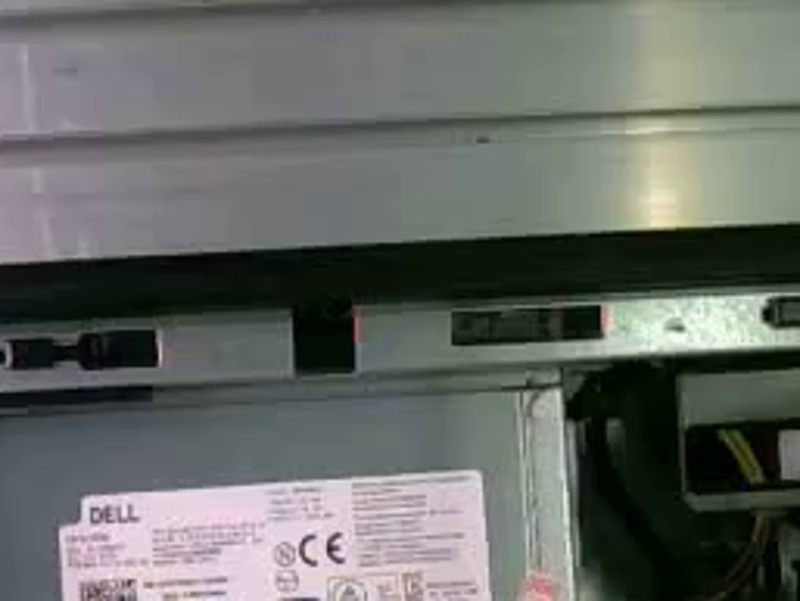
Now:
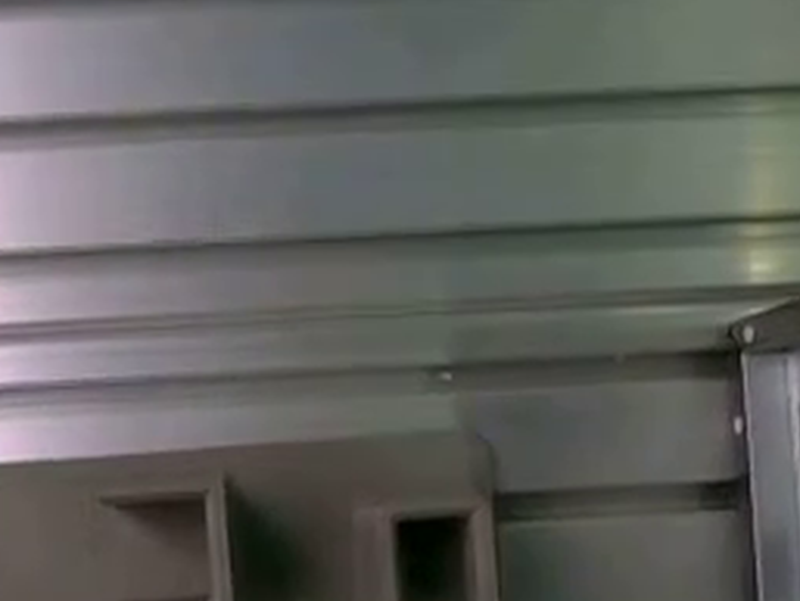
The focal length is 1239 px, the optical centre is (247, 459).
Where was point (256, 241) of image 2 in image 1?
out of view
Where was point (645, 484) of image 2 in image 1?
out of view
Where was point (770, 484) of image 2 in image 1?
out of view
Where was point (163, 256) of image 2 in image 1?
out of view
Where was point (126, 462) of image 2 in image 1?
out of view
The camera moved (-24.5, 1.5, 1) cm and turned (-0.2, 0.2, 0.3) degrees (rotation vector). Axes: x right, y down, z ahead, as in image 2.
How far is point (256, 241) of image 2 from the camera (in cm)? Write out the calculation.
Match in image 1: out of view, so can't triangulate
Depth by eye ≈ 36.6 cm
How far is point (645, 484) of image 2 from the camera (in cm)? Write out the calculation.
Match in image 1: out of view, so can't triangulate
Depth by eye ≈ 36.7 cm
